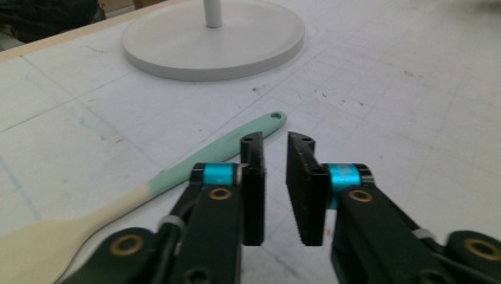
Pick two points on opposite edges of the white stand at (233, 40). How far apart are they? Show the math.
Physical span ~ 19.1 cm
Endpoints: (123, 40), (301, 40)
Apparent span = 301 - 123 = 178 px
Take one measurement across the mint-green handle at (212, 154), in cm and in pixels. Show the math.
Physical span ~ 10.5 cm
Endpoints: (150, 191), (283, 113)
Apparent span = sqrt((283 - 150)**2 + (191 - 113)**2) = 154 px
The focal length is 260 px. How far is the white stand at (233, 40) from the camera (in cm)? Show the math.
Distance from the camera = focal length * physical span / apparent span = 260 * 19.1 / 178 = 27.9 cm
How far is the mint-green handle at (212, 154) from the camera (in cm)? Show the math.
Distance from the camera = focal length * physical span / apparent span = 260 * 10.5 / 154 = 17.7 cm
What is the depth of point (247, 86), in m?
0.228
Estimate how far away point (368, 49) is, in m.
0.279
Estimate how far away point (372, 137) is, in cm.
18.0
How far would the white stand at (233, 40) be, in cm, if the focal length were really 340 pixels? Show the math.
Distance from the camera = focal length * physical span / apparent span = 340 * 19.1 / 178 = 36.5 cm
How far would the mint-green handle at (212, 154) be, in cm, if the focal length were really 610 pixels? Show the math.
Distance from the camera = focal length * physical span / apparent span = 610 * 10.5 / 154 = 41.6 cm
